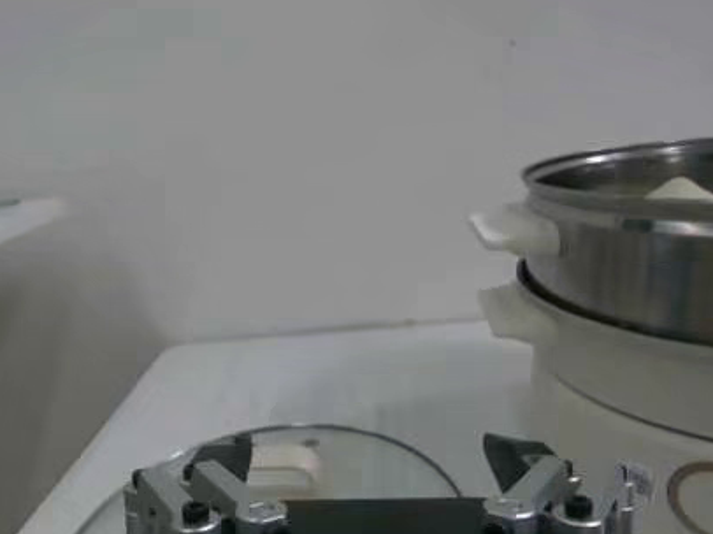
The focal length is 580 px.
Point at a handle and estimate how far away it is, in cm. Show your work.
Pixel: (515, 230)
Edge pixels: (473, 229), (557, 229)
Size in the image = 557 - 473 = 84 px
Actual size ~ 5.5 cm
Depth = focal length * actual size / size in the image = 580 * 5.5 / 84 = 38.0 cm
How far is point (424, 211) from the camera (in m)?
0.70
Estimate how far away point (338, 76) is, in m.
0.65
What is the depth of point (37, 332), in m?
0.76
